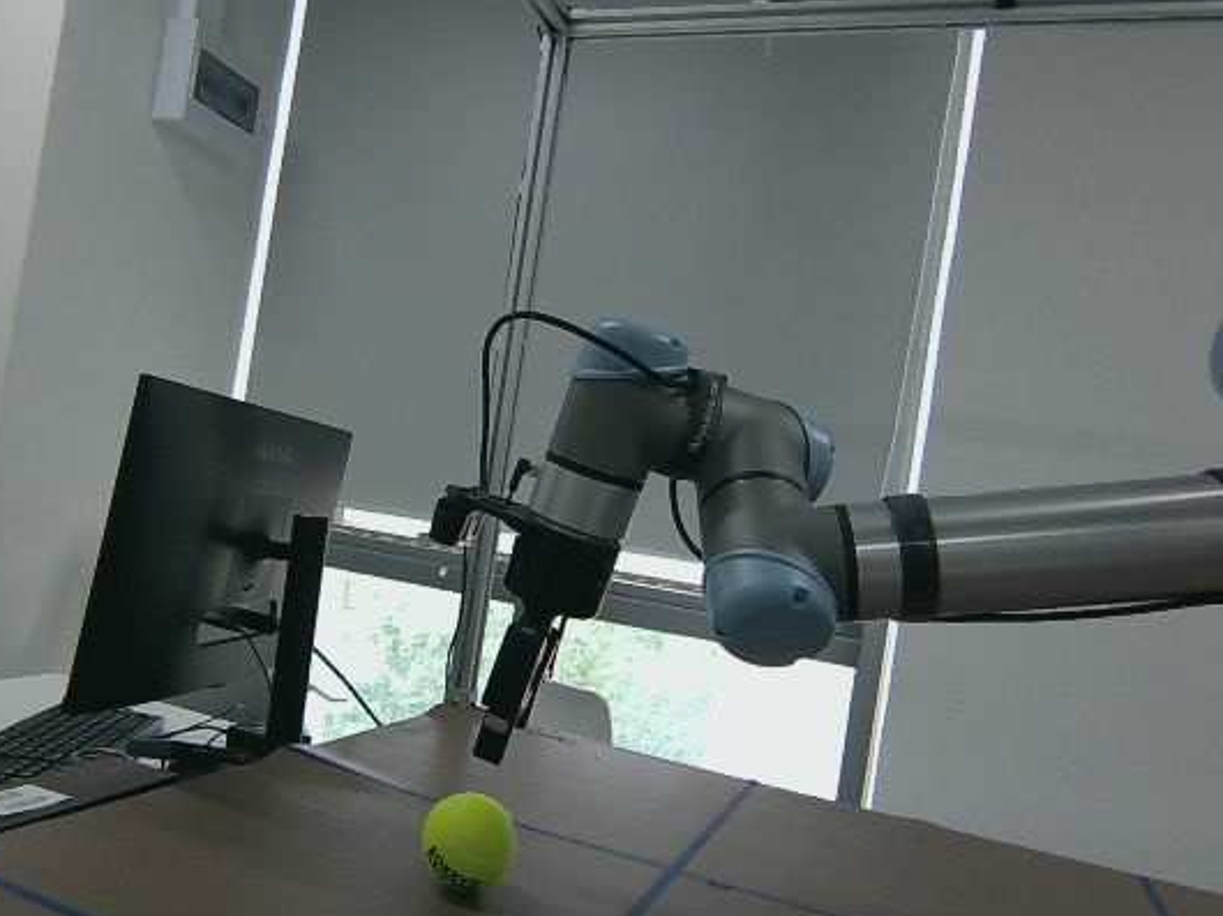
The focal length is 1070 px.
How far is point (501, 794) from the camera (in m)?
1.030
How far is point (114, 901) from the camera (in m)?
0.670
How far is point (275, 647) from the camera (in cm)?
126.5
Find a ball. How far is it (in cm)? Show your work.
Position in the image: (467, 827)
Endpoints: (469, 792), (469, 891)
Size in the image = 891 - 792 = 99 px
Real size ~ 6.8 cm
Depth = focal length * real size / size in the image = 1070 * 6.8 / 99 = 73.5 cm
